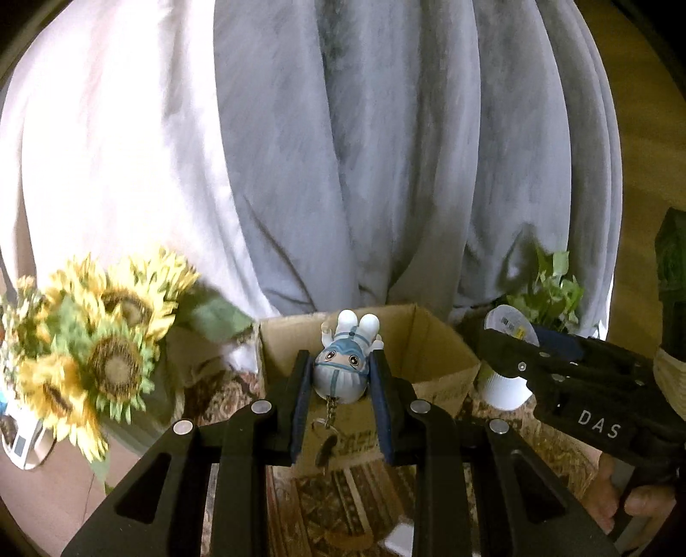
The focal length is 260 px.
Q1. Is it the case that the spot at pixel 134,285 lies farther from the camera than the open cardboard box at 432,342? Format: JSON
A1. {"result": false}

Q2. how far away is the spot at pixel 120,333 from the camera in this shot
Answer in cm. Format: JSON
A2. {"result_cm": 14.1}

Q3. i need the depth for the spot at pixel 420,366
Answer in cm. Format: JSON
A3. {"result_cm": 37.4}

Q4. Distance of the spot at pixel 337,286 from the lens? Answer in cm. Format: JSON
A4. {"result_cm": 34.7}

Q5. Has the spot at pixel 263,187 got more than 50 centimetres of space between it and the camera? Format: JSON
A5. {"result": false}

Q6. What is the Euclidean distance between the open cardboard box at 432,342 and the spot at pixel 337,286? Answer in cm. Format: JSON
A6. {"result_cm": 15.2}

